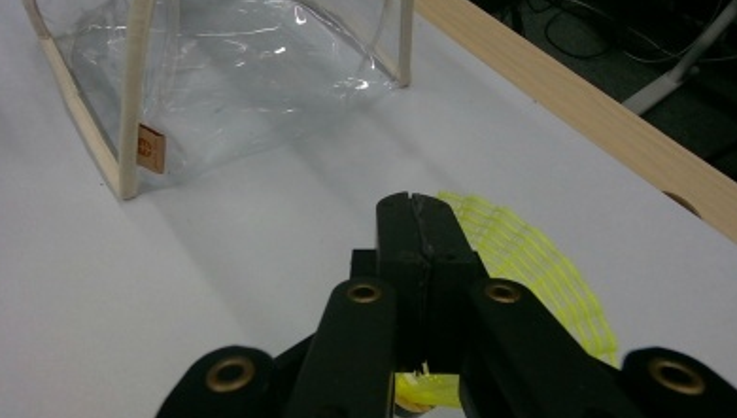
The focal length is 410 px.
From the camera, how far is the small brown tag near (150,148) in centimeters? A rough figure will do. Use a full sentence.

The camera sees the small brown tag near (150,148) at a depth of 26 cm.

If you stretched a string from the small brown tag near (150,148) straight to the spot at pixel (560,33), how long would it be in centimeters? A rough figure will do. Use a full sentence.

The direct distance between the small brown tag near (150,148) and the spot at pixel (560,33) works out to 162 cm.

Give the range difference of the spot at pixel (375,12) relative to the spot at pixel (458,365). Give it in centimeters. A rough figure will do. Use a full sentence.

The additional distance from the camera to the spot at pixel (375,12), beyond the spot at pixel (458,365), is 33 cm.

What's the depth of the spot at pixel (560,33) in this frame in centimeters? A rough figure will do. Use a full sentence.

The range from the camera to the spot at pixel (560,33) is 149 cm.

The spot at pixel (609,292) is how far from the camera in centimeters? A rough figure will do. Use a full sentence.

The camera sees the spot at pixel (609,292) at a depth of 27 cm.

